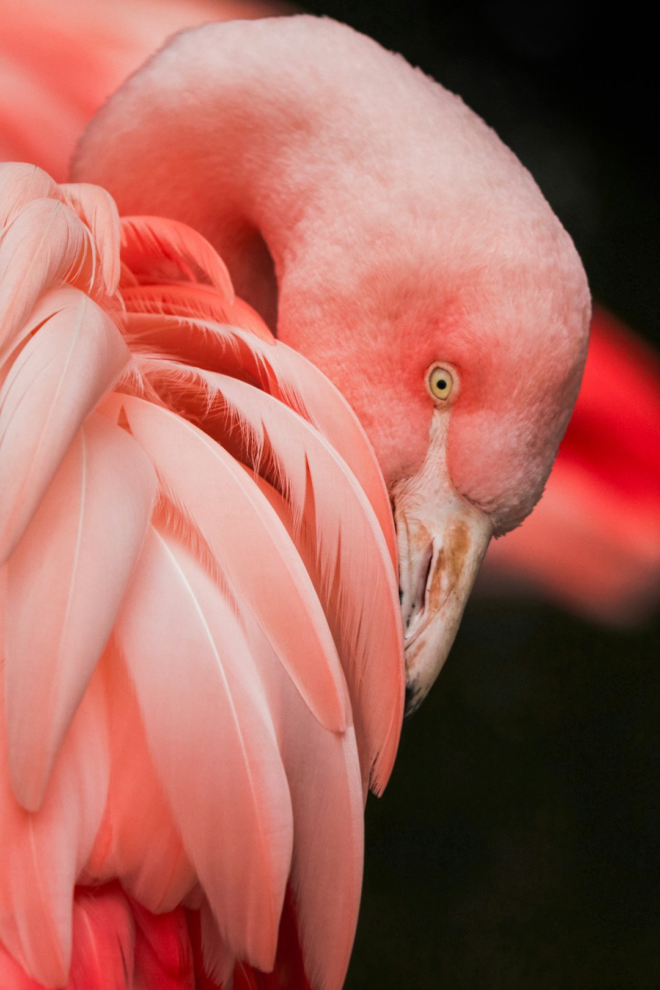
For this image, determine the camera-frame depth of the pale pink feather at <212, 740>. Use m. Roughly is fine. ~0.37 m.
